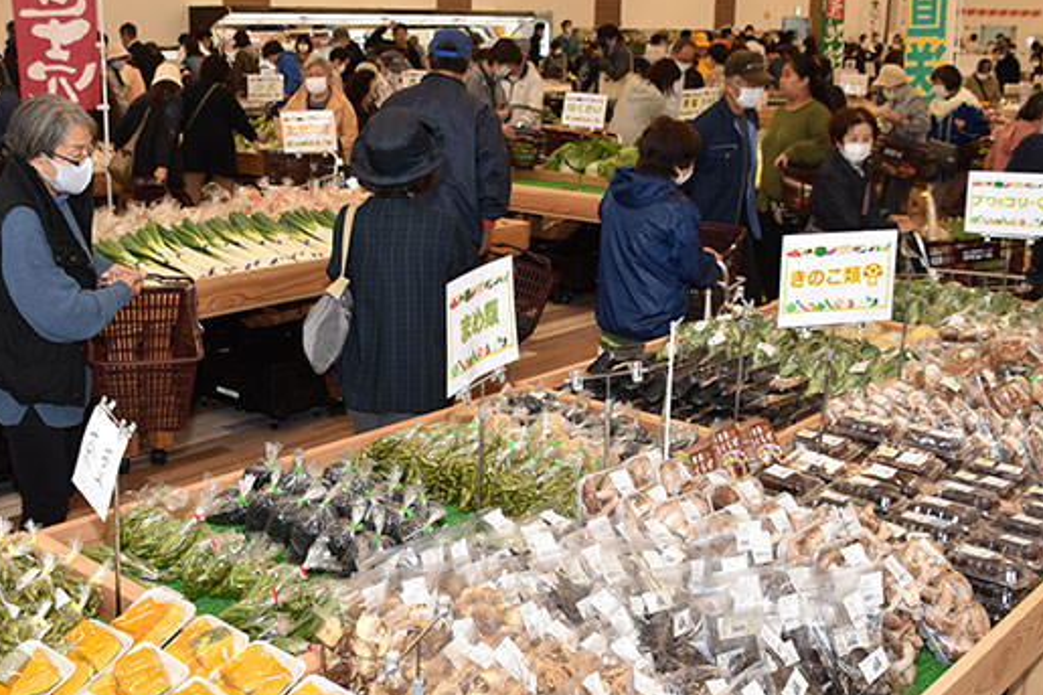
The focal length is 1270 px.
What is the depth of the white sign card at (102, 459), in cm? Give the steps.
Opposite edges: (115, 404), (88, 505)
Actual size ~ 20.3 cm
Size in the image = sqrt((115 - 88)**2 + (505 - 404)**2) = 105 px
Depth = focal length * actual size / size in the image = 1270 * 20.3 / 105 = 245.5 cm
